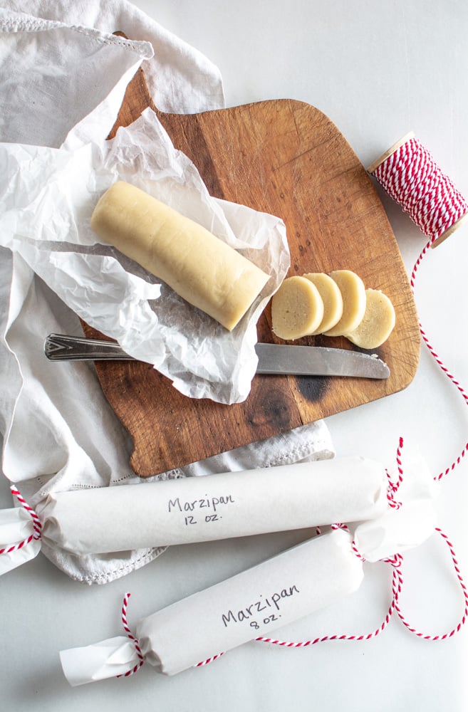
The wrapped marzipan package at (x=216, y=505) — how wide is it in reality? Answer in m. Tell me briefly.
=> 0.039m or so.
how long the knife at (x=263, y=351) is? Answer in m. Tell me briefly.
=> Maybe 0.220m.
How long is the sliced marzipan round at (x=349, y=302) physically? Answer in m. Tell me briefly.
=> About 0.042m, I think.
Tell me how far it is between the knife at (x=263, y=351) and the sliced marzipan round at (x=349, y=302). Answer in m. Answer in a sentence.
=> I'd say 0.063m.
